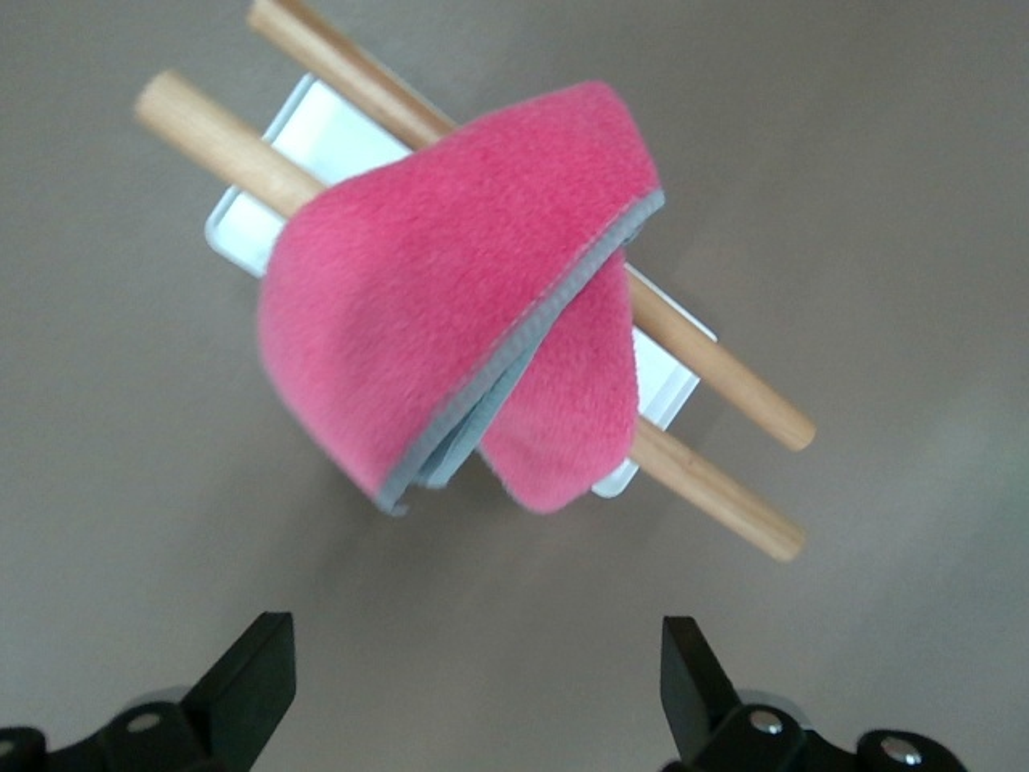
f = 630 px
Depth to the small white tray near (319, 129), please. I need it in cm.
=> 27.6
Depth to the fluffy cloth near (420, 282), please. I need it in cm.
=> 15.7
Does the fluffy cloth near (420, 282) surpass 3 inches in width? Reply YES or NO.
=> YES
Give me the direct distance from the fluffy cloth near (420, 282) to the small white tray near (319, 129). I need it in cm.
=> 16.3
